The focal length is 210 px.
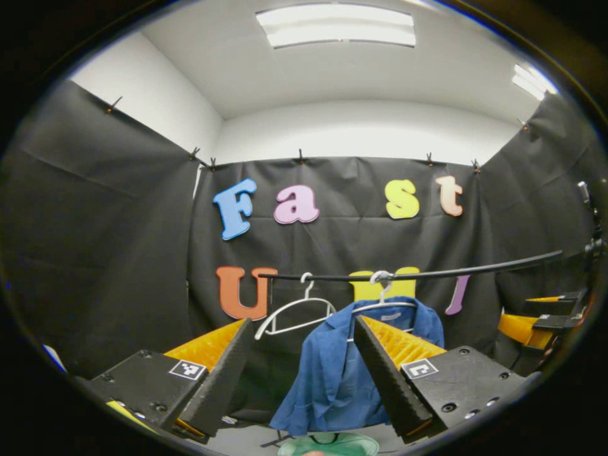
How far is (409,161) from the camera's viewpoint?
3.166ft

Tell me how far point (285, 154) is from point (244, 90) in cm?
150.1

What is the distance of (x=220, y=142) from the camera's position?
2.03 m

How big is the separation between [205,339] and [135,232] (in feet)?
2.58

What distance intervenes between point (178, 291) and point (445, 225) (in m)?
1.29

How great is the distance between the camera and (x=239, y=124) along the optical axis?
208.1 cm

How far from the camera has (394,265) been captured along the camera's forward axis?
797 millimetres

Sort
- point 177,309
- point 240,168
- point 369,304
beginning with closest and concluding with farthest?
point 369,304
point 177,309
point 240,168

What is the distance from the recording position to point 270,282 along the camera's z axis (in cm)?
65.4

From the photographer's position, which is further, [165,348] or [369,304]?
[165,348]

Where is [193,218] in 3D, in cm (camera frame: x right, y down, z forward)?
(-57.4, -5.7, 94.0)

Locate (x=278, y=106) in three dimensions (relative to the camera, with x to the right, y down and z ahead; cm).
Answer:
(-31.2, -165.5, 200.9)

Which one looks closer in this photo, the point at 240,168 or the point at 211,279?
the point at 211,279

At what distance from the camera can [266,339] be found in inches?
30.20

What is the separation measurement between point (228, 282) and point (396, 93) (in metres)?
2.51

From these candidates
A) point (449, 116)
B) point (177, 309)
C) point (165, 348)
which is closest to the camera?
point (165, 348)

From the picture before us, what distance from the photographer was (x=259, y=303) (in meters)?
0.80

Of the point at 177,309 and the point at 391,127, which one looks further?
the point at 391,127

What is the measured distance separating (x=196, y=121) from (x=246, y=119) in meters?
0.67

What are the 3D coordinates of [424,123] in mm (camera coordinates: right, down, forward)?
(1148, -1159, 1446)

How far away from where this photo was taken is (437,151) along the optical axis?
131.9 cm

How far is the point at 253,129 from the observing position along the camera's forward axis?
198.2cm

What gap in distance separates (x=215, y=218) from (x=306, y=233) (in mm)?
477
